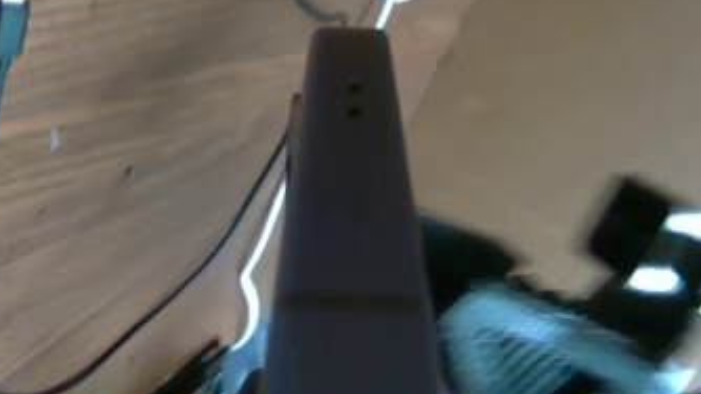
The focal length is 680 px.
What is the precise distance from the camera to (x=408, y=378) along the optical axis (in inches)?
2.66

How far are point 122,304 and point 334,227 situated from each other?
0.407 meters

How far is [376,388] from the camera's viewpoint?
66 millimetres

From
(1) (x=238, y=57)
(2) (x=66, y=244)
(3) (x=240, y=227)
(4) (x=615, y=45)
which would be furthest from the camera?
(4) (x=615, y=45)

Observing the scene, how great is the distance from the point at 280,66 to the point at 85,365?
0.243m

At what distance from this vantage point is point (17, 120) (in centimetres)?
25.6

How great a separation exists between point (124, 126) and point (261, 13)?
110 mm

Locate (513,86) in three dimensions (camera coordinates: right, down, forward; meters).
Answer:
(0.218, -0.150, 0.934)

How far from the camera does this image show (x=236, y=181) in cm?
50.7

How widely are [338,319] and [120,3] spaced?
0.784ft

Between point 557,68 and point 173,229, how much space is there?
62.6 centimetres

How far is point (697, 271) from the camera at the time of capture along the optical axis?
0.891 feet

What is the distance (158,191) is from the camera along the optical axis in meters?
0.405

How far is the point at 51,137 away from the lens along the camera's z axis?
0.281m

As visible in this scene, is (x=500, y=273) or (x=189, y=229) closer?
(x=500, y=273)

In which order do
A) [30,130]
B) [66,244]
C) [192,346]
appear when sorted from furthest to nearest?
1. [192,346]
2. [66,244]
3. [30,130]

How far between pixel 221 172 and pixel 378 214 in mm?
399

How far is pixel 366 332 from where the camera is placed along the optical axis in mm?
71

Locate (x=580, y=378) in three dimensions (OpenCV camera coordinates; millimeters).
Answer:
(79, 62, 244)

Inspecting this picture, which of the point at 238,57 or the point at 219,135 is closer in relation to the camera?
the point at 238,57

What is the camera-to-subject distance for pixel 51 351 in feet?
1.305

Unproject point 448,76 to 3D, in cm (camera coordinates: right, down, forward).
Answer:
(13.5, -16.9, 96.0)

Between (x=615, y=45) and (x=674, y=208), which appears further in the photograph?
(x=615, y=45)
